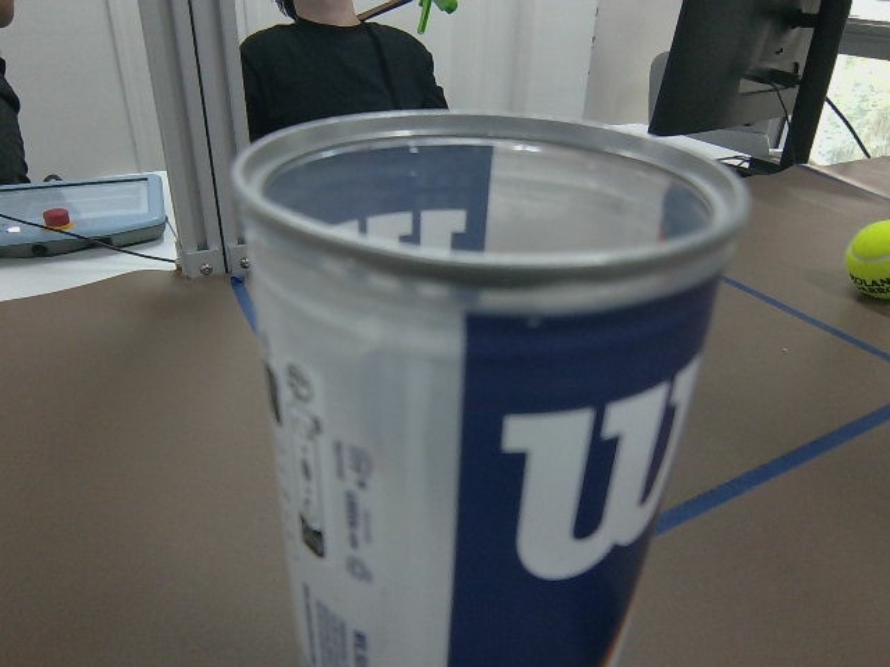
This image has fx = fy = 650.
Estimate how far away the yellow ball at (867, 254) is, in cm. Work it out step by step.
True size ≈ 6.0 cm
Opposite edges: (867, 225), (867, 295)
Apparent size = 295 - 225 = 70 px
Depth = focal length * true size / apparent size = 650 * 6.0 / 70 = 55.7 cm
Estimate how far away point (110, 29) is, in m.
2.020
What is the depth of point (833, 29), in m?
0.929
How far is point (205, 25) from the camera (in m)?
0.453
